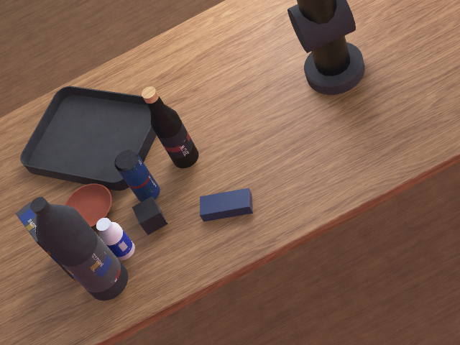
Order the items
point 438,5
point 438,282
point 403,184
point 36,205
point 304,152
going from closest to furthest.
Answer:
point 36,205
point 403,184
point 304,152
point 438,5
point 438,282

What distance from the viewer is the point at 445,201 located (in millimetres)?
2299

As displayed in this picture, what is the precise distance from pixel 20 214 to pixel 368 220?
43.28 inches

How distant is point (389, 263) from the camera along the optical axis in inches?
88.33

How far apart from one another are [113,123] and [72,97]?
15.9cm

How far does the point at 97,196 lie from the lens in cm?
178.8

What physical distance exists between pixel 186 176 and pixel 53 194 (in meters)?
0.318

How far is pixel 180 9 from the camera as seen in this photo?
3046mm

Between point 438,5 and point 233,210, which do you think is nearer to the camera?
point 233,210

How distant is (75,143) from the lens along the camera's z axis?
189.7 cm

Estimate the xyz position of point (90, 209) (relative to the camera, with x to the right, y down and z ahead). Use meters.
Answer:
(-0.307, 0.081, 1.776)

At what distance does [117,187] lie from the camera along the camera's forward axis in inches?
69.87

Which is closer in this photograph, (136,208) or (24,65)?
(136,208)

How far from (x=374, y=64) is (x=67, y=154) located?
2.397ft

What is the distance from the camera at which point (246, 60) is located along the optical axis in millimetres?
1894

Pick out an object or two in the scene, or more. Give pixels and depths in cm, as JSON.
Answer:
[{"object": "can", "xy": [136, 175], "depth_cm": 166.2}]

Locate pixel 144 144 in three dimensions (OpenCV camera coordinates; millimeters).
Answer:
(-191, -62, 1802)

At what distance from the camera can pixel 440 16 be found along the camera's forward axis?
180.3 cm
